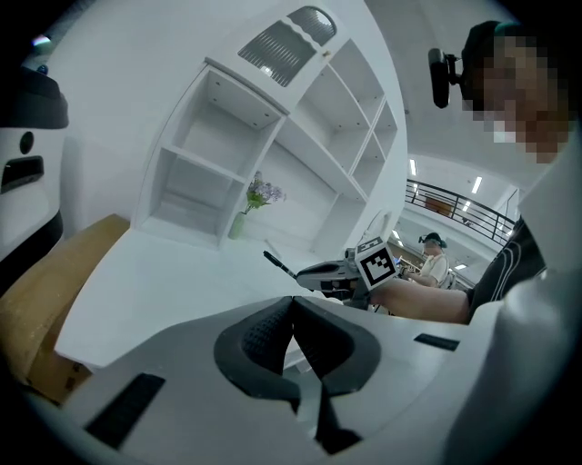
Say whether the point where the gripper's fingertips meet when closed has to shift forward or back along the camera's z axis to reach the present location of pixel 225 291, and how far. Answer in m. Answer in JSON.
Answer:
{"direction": "forward", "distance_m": 0.195}

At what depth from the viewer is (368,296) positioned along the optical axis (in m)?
0.24

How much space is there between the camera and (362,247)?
257 mm

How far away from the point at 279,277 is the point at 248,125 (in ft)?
2.21

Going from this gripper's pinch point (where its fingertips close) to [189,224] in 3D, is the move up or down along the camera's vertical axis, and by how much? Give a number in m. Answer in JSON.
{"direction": "up", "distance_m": 0.079}

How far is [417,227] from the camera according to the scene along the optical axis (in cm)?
342.1

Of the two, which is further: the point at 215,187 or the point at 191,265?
the point at 215,187

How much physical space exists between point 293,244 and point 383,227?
163.5cm

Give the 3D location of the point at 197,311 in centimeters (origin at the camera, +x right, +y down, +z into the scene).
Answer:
(-18.3, 15.7, 21.4)

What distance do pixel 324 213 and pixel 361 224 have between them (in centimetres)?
67.9

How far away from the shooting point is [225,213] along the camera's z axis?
1.645ft

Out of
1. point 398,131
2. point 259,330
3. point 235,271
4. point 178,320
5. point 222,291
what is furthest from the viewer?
point 398,131

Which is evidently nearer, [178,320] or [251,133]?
[178,320]

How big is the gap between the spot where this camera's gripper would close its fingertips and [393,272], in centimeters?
19.4

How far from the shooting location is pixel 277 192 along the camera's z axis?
537 millimetres

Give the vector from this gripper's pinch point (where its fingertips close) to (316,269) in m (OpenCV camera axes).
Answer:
(0.049, 0.036, 0.199)

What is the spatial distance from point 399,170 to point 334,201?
1.40m

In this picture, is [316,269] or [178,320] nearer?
[178,320]

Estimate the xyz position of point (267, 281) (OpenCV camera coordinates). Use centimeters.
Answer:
(-8.1, 17.1, 44.7)

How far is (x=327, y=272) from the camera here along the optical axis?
0.30 meters

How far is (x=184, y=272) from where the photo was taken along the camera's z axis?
0.28 metres

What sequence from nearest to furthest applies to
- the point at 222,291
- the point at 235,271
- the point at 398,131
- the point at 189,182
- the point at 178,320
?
the point at 178,320, the point at 222,291, the point at 235,271, the point at 189,182, the point at 398,131

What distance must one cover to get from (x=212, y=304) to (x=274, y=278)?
258 millimetres

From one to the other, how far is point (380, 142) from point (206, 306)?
4.300ft

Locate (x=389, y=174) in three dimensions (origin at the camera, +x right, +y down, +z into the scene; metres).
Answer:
(1.183, -0.681, 1.381)

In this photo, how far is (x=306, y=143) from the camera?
50.9 cm

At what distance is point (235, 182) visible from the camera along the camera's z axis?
518mm
